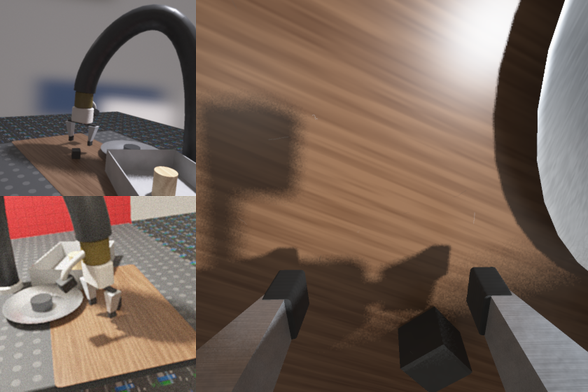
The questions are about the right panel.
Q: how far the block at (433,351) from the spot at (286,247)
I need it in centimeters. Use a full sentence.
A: The actual distance between the block at (433,351) and the spot at (286,247) is close to 9.1cm.
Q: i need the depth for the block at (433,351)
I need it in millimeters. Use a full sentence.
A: The z-distance from the camera to the block at (433,351) is 128mm.
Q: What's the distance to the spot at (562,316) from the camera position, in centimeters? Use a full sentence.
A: In this image, the depth of the spot at (562,316) is roughly 15.8cm.
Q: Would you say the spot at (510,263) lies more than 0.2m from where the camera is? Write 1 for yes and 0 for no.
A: 0
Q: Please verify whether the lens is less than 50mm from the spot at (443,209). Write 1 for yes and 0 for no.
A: 0
